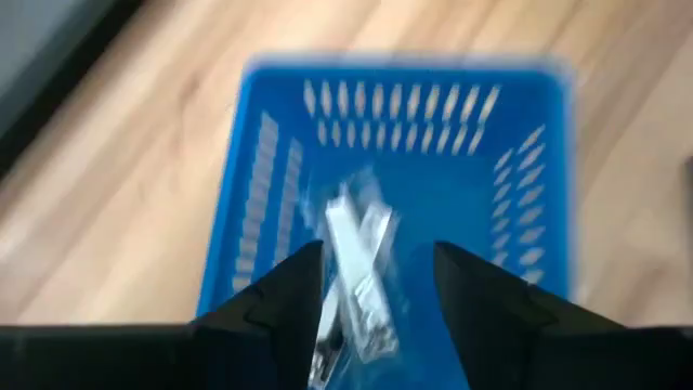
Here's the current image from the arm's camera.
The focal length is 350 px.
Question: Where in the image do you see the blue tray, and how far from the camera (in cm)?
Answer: (271, 195), 14.4 centimetres

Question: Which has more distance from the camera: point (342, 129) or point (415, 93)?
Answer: point (342, 129)

